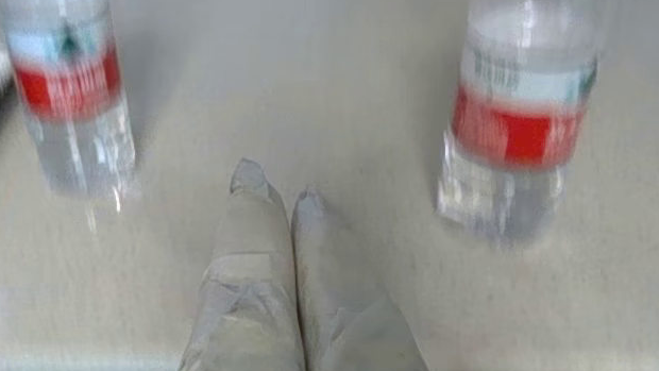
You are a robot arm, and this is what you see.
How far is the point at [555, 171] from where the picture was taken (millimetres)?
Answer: ~391 mm.
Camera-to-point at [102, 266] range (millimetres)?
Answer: ~368 mm.
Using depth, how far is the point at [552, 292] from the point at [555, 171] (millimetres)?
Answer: ~65 mm.
